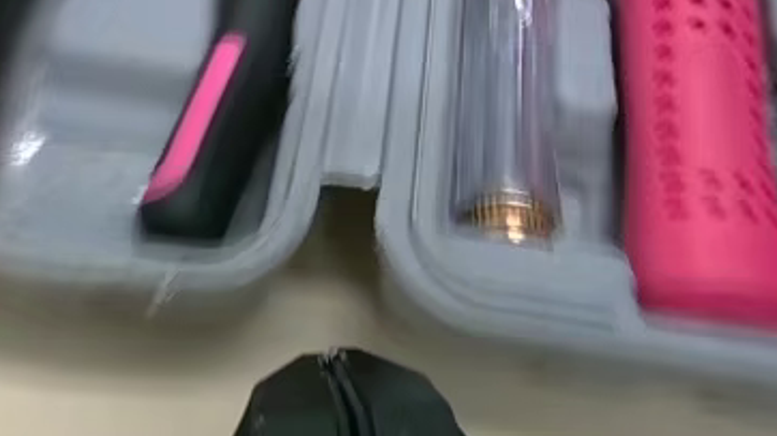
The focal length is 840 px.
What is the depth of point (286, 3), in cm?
12.2
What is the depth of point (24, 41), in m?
0.122
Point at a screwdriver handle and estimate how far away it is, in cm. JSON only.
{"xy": [709, 243], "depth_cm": 10.8}
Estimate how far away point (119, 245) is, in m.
0.106
